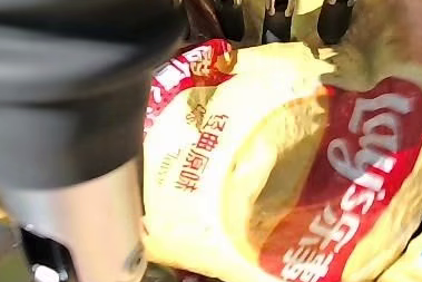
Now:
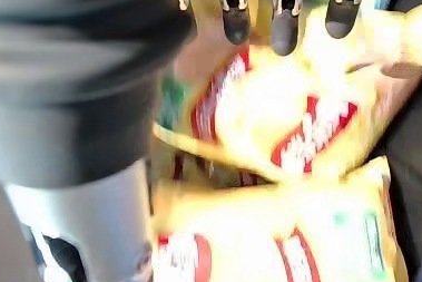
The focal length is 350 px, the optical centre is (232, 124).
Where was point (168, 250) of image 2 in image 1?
out of view
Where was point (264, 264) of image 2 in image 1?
out of view
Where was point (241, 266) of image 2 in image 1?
out of view
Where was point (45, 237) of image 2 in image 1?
on the gripper
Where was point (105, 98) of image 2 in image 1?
on the gripper
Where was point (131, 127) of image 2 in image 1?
on the gripper
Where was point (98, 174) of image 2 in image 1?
on the gripper
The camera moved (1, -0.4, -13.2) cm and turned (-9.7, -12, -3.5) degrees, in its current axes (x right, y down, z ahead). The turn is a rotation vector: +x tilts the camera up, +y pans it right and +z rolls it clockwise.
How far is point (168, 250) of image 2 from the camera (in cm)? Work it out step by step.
Match in image 1: out of view, so can't triangulate
Depth ≈ 24.5 cm
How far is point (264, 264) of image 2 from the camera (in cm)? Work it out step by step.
Match in image 1: out of view, so can't triangulate
Depth ≈ 23.2 cm
